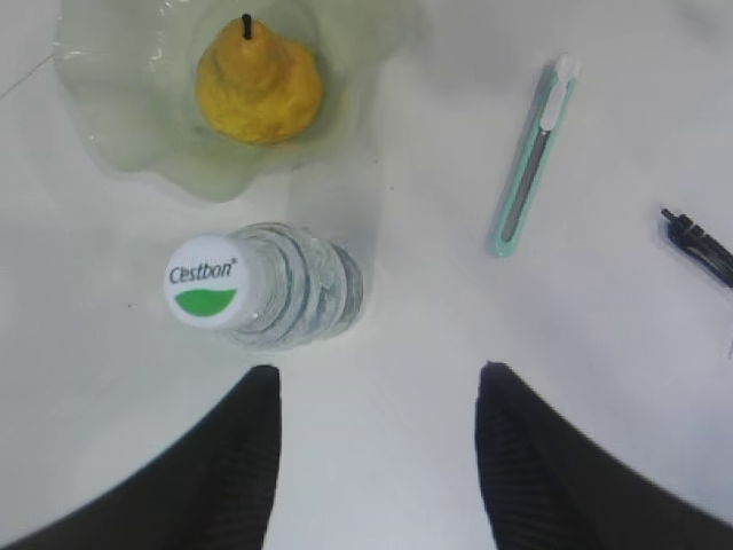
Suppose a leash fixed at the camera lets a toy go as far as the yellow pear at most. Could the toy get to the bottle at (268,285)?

Yes

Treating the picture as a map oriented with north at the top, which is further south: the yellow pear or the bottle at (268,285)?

The bottle

